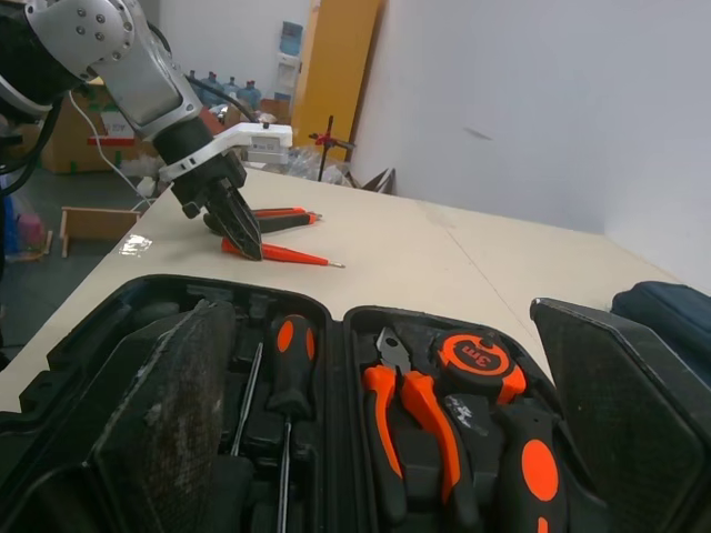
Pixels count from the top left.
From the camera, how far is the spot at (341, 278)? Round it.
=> Depth: 0.43 meters.
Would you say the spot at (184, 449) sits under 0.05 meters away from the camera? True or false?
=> False.
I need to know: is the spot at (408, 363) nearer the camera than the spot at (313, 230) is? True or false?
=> True.
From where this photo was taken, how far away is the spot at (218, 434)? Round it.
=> 0.08 meters, roughly.
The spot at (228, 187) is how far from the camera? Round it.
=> It's 0.39 meters away.
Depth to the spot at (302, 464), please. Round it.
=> The spot at (302, 464) sits about 0.20 meters away.
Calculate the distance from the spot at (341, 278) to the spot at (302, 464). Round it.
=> 0.24 meters or so.
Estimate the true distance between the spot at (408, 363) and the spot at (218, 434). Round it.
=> Best guess: 0.22 meters.
